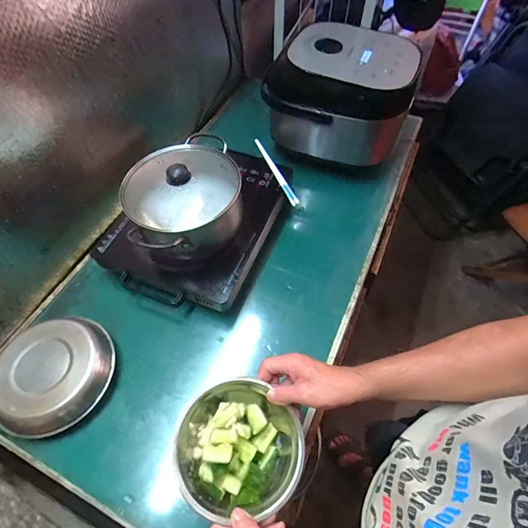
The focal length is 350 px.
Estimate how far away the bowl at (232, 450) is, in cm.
46.2
